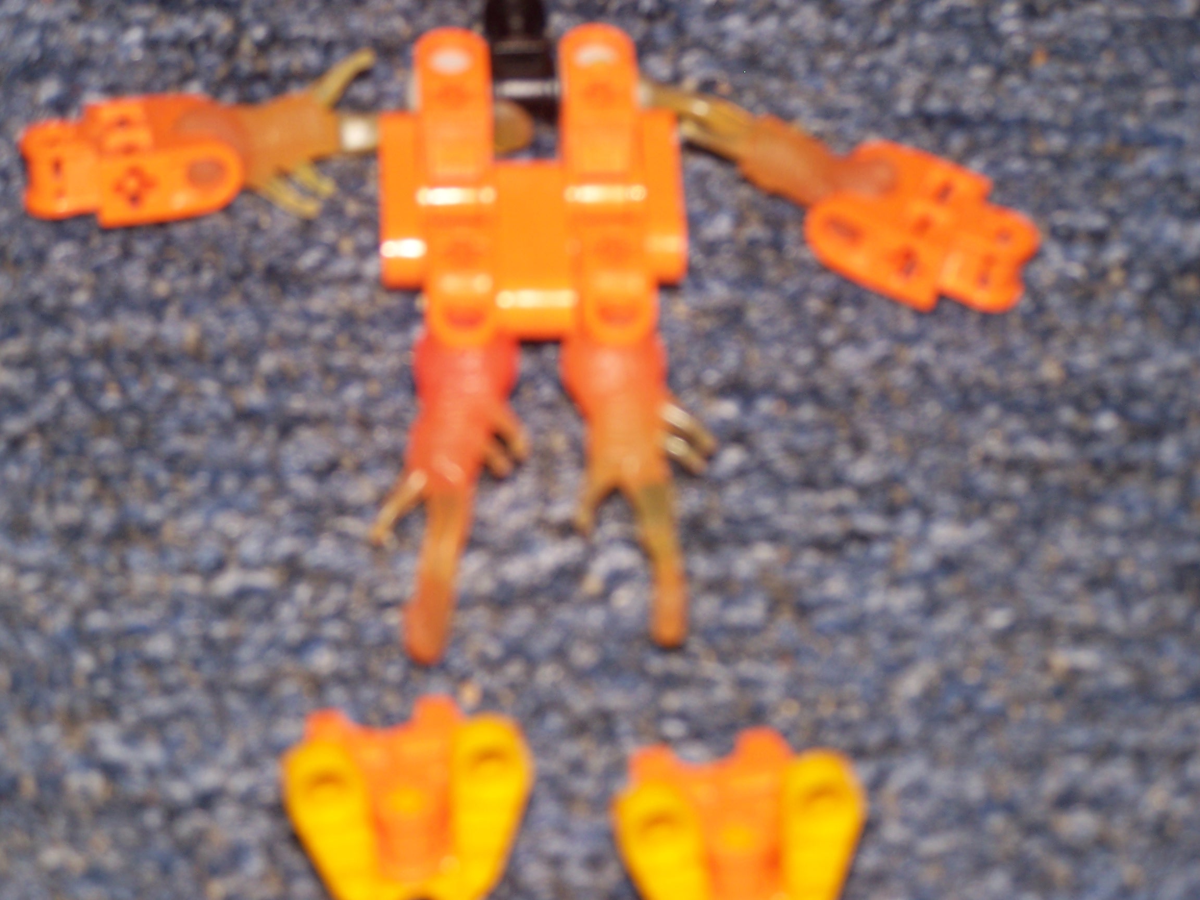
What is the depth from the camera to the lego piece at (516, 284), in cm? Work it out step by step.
Edge pixels: (436, 27), (436, 660)
True size across the view ≈ 6.9 cm
Size in pixels = 660 - 27 = 633 px
Focal length ≈ 4820 px
Distance = focal length * true size / size in pixels = 4820 * 6.9 / 633 = 52.5 cm
